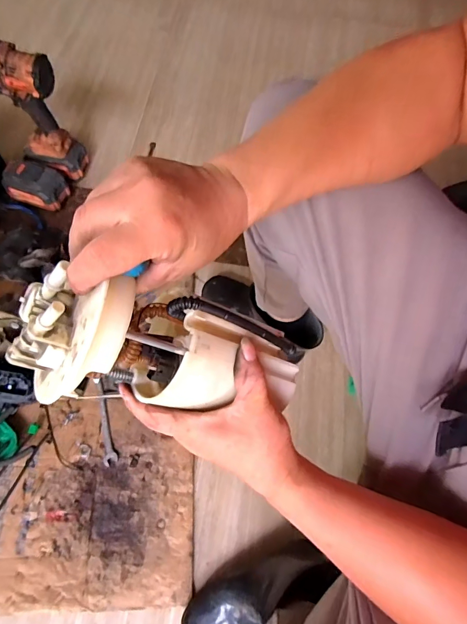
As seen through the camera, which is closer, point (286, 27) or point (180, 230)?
point (180, 230)

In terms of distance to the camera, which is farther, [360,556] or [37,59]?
[37,59]

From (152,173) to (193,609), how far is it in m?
0.64

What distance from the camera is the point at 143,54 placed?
1090mm

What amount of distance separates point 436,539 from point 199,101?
4.122 feet

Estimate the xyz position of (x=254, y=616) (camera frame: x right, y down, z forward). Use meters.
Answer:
(0.029, 0.435, 0.542)

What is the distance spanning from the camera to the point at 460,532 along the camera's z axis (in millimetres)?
306

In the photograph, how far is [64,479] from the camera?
26.19 inches

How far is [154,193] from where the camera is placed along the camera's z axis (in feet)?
0.73

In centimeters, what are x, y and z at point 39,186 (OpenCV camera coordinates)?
(-43.1, -27.7, 83.1)

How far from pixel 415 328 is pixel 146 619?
610 millimetres

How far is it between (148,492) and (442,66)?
69.7 centimetres

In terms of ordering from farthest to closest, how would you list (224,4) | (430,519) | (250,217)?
1. (224,4)
2. (430,519)
3. (250,217)

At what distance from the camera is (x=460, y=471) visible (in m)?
0.35

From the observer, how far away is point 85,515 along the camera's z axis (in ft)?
2.12

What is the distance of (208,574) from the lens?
0.62m

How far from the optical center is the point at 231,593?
1.856ft

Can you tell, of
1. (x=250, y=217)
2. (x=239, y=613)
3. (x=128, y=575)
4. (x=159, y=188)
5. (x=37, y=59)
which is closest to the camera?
(x=159, y=188)

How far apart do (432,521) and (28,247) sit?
83.6 centimetres

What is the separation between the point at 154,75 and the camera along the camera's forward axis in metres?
1.12

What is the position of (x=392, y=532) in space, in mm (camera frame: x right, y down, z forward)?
(118, 164, 287)

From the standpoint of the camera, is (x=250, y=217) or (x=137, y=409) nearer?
(x=250, y=217)

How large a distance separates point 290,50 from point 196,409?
156.6 cm
